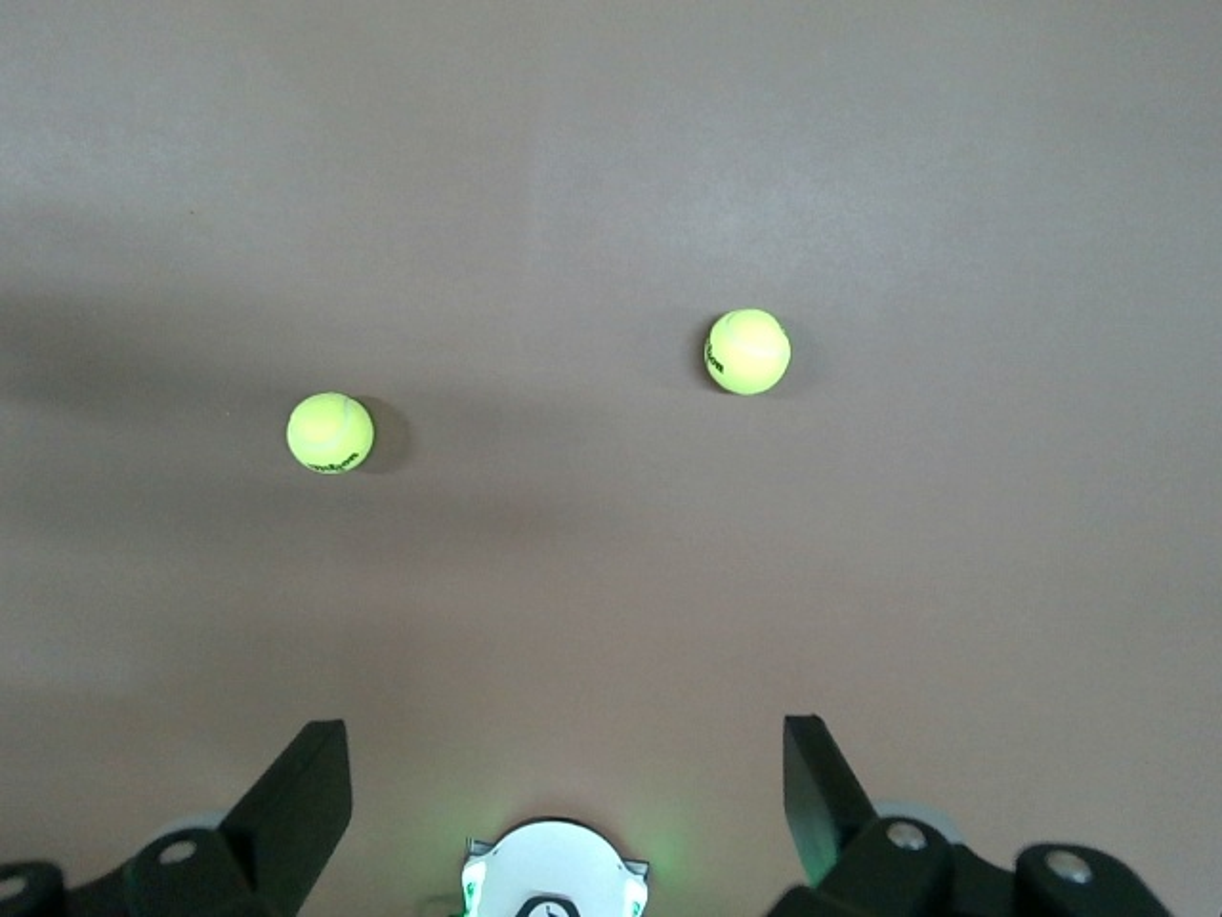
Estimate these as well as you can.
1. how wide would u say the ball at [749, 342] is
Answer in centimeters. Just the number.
6.6
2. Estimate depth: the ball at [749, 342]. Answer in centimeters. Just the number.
57.8
